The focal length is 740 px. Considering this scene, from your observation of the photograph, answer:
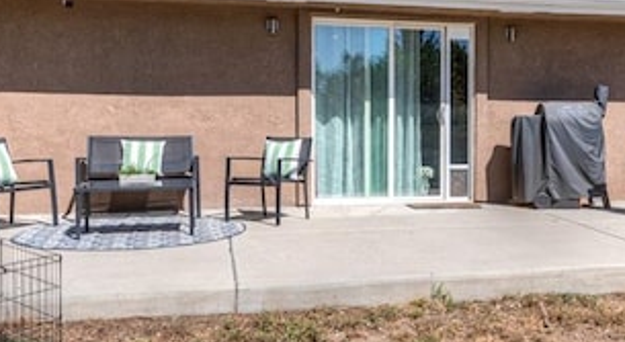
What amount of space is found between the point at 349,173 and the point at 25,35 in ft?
11.4

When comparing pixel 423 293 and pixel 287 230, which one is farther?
pixel 287 230

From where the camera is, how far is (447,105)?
8.18 metres

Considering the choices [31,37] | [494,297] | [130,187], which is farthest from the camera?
[31,37]

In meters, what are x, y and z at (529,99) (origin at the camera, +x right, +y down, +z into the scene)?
(2.48, -0.82, 8.22)

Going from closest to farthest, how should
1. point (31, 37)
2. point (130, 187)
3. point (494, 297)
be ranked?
point (494, 297)
point (130, 187)
point (31, 37)

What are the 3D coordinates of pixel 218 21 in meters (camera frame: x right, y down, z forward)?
(-0.95, -1.56, 7.94)

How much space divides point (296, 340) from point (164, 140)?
3.91m

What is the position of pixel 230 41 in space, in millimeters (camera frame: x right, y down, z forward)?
(-825, -1350, 7954)

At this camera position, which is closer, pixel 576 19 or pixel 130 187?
pixel 130 187

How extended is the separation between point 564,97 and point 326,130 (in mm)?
2770

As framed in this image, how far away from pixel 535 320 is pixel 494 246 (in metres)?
1.38

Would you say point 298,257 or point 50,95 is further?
point 50,95

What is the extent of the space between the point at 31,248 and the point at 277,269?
2.03m

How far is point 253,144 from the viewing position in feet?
26.4

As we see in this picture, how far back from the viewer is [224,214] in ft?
25.5

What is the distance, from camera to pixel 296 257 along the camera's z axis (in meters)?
5.51

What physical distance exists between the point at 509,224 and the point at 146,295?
351cm

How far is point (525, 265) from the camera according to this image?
4954 mm

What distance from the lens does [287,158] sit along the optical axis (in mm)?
7347

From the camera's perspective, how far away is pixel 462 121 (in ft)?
27.0

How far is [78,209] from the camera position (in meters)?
6.59

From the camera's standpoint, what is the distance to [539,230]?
6.39 metres
